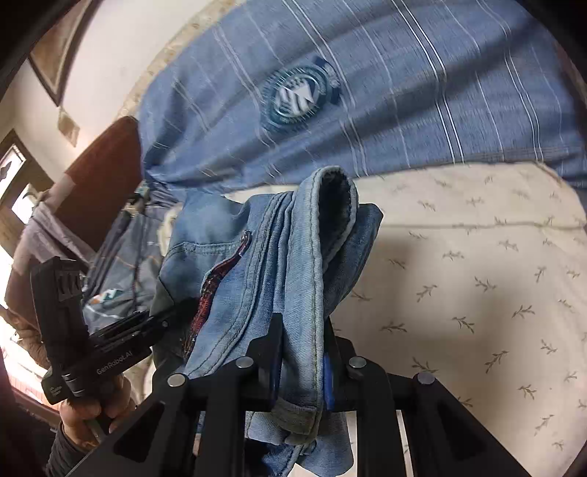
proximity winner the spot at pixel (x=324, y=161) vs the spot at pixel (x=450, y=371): the spot at pixel (x=450, y=371)
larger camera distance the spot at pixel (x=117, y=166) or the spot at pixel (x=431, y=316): the spot at pixel (x=117, y=166)
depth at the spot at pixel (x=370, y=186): 30.7 cm
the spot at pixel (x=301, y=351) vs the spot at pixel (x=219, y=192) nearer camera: the spot at pixel (x=301, y=351)
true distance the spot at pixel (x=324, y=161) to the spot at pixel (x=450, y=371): 34.2 cm
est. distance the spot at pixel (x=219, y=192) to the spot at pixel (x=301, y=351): 47.4 cm
